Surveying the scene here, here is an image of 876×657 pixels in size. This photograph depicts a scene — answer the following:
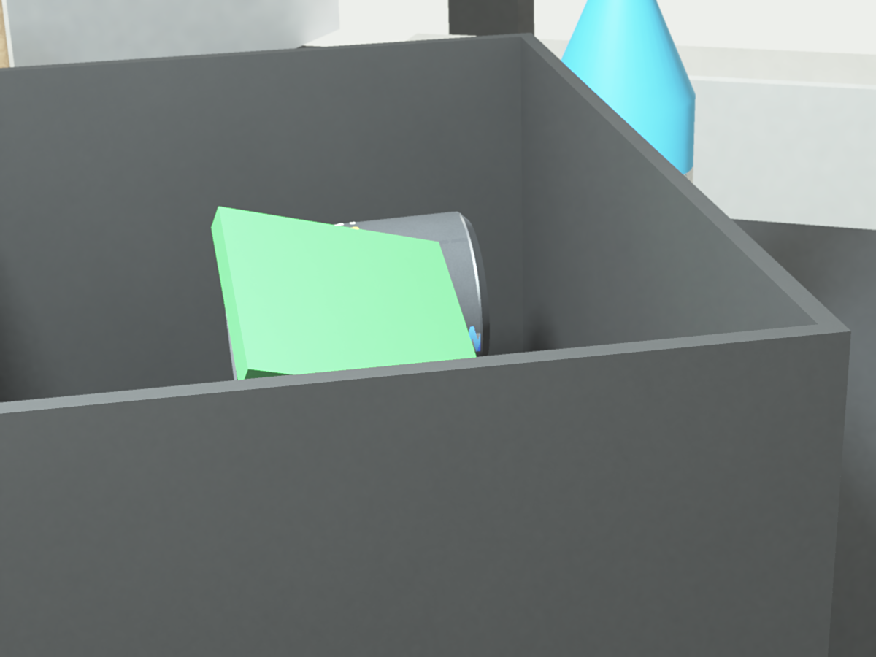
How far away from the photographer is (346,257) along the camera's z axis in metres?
0.627

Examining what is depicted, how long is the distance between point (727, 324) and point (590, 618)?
12.0 centimetres

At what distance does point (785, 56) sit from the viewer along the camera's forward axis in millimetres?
2124

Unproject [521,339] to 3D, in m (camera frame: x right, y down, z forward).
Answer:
(0.044, 0.006, 0.899)

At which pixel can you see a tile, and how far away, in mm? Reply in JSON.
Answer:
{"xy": [332, 297], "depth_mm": 605}

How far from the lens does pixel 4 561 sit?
18.12 inches

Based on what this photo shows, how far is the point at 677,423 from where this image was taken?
0.481 metres

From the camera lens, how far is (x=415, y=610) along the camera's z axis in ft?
1.605

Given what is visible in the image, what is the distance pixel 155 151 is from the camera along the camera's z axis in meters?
0.826

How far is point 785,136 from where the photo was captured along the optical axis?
2034mm

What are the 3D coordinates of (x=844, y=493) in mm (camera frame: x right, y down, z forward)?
(205, 83, 852)

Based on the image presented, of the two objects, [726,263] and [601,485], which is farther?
[726,263]

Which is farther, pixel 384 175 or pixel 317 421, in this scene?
pixel 384 175

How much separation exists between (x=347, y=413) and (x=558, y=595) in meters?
0.088

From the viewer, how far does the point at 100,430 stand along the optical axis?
17.75 inches

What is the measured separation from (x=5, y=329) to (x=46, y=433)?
415mm

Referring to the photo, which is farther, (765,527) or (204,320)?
(204,320)

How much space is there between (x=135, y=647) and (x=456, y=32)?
2695mm
